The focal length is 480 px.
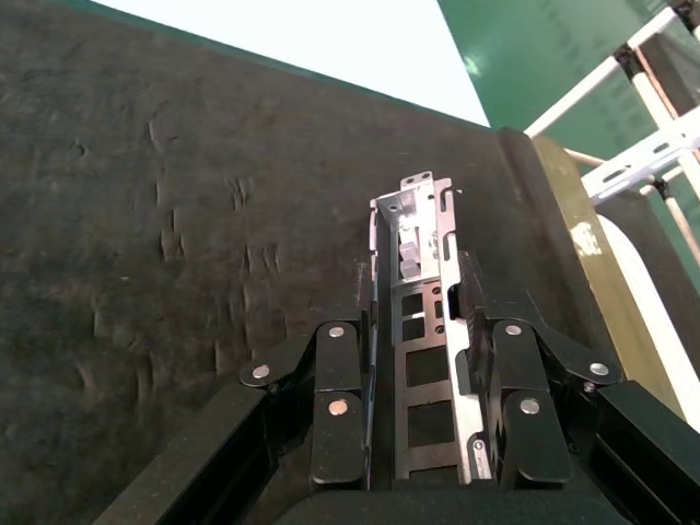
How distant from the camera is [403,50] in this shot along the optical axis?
1.590ft

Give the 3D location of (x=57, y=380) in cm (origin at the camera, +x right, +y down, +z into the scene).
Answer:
(-6.8, 2.8, 11.6)

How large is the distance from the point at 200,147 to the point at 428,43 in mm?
432

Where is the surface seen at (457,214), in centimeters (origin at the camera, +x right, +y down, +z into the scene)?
(5.3, -2.3, 22.8)

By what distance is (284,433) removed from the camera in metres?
0.110

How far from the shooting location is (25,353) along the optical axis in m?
0.115

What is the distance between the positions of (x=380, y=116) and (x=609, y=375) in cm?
17.0

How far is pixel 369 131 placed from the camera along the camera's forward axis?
22.3 cm

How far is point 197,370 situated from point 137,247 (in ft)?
0.129

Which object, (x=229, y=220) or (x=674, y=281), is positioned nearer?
(x=229, y=220)

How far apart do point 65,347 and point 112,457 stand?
0.095ft

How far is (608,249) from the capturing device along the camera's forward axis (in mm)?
254

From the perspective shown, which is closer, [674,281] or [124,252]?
[124,252]

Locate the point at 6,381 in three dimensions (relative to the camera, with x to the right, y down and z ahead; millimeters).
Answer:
(-76, 27, 111)

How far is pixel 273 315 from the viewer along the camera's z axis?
6.01 inches

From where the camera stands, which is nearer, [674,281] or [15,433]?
[15,433]

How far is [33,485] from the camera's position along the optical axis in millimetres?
105

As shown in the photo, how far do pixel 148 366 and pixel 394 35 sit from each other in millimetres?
455

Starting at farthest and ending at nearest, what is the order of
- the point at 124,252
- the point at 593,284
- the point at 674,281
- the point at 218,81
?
the point at 674,281
the point at 593,284
the point at 218,81
the point at 124,252

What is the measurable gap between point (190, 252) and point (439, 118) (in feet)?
0.550

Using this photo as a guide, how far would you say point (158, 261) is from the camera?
142 mm

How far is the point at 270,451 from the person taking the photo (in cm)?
10.6

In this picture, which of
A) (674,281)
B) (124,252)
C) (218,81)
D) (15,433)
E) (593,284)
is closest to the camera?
(15,433)
